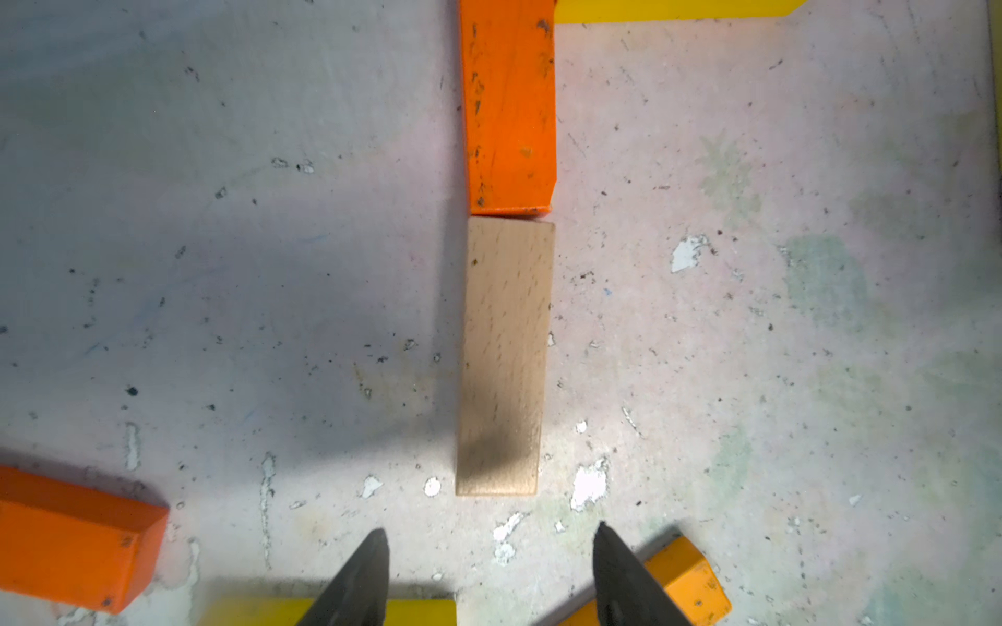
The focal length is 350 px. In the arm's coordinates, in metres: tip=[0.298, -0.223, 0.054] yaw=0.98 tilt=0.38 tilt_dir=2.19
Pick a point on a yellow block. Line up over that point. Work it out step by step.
Yellow block: at (680, 570)
Spot straight below the gripper: (480, 482)
Error right in the image ≈ 0.081 m
Error up in the image ≈ -0.043 m
Image right, in the arm's axes = (cos(yaw), sin(yaw)) = (cos(0.98), sin(0.98)) = (0.557, 0.830)
Image up, in the arm's axes = (-sin(yaw), cos(yaw)) = (-0.830, 0.557)
Move = error right × image right + error up × image up = 0.081 × (0.557, 0.830) + (-0.043) × (-0.830, 0.557) = (0.081, 0.043) m
New position = tip + move = (0.298, -0.223) + (0.081, 0.043) = (0.379, -0.180) m
Length of the move = √(0.081² + 0.043²) = 0.092 m
Lined up before moving (within 0.02 m)? 0.092 ≥ 0.02, so no
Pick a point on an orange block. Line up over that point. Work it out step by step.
Orange block: at (506, 31)
Spot straight below the gripper: (480, 482)
Error right in the image ≈ 0.008 m
Error up in the image ≈ 0.130 m
Image right, in the arm's axes = (cos(yaw), sin(yaw)) = (cos(0.98), sin(0.98)) = (0.557, 0.830)
Image up, in the arm's axes = (-sin(yaw), cos(yaw)) = (-0.830, 0.557)
Move = error right × image right + error up × image up = 0.008 × (0.557, 0.830) + 0.130 × (-0.830, 0.557) = (-0.103, 0.079) m
New position = tip + move = (0.298, -0.223) + (-0.103, 0.079) = (0.195, -0.144) m
Length of the move = √((-0.103)² + 0.079²) = 0.130 m
Lined up before moving (within 0.02 m)? 0.130 ≥ 0.02, so no
